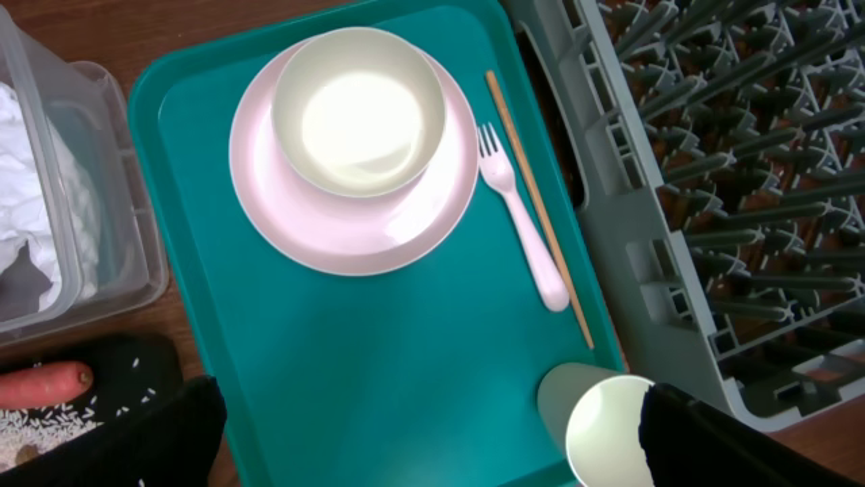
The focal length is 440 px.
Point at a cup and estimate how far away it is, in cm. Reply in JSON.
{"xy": [589, 397], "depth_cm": 27.2}
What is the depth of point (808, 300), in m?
0.348
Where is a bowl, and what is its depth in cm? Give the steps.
Location: (358, 96)
Edges: (272, 112), (445, 112)
Size in pixels = 445 - 272 = 173 px
Real size ≈ 12.6 cm
Depth = focal length · real size / size in pixels = 440 · 12.6 / 173 = 32.0 cm
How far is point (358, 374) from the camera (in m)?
0.342
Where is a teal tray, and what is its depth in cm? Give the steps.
Location: (380, 369)
Edges: (191, 321), (569, 204)
Size in pixels = √((569 - 191)² + (321 - 204)²) = 396 px
Real size ≈ 30.0 cm
Depth = focal length · real size / size in pixels = 440 · 30.0 / 396 = 33.3 cm
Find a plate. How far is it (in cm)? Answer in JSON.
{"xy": [346, 236], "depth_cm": 34.0}
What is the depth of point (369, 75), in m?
0.345
